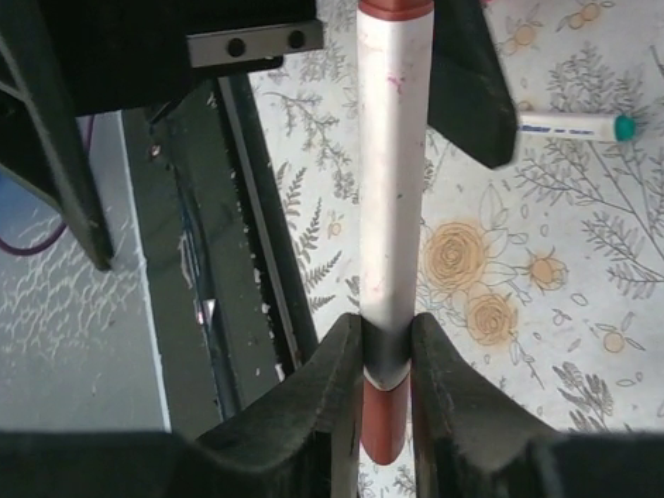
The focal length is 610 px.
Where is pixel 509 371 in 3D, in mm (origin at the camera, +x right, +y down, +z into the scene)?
(90, 62, 300)

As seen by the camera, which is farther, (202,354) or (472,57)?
(202,354)

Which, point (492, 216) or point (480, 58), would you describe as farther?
point (492, 216)

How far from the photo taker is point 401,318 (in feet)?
0.445

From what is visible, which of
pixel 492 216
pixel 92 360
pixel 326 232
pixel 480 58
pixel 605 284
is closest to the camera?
pixel 480 58

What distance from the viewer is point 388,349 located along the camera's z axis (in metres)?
0.140

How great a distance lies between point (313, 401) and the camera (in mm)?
91

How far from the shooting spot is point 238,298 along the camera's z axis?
44.6 centimetres

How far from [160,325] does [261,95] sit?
0.652 feet

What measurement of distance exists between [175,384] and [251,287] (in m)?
0.104

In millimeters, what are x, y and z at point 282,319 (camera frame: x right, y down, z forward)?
(-32, 48, 418)

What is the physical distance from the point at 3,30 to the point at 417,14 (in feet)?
0.250

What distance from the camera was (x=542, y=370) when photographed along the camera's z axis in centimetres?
28.9

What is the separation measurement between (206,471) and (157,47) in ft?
0.523

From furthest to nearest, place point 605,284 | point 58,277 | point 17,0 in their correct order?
point 58,277 > point 605,284 > point 17,0

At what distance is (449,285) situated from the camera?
33.3 centimetres

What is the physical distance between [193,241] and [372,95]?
0.402 metres

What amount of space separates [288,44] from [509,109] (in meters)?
0.085

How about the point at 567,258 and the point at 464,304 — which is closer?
the point at 567,258

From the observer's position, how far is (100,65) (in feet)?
0.564

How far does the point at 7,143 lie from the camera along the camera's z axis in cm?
15.3

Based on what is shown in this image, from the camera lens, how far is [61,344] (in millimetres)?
606

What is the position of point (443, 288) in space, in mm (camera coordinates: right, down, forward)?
(62, 22, 335)
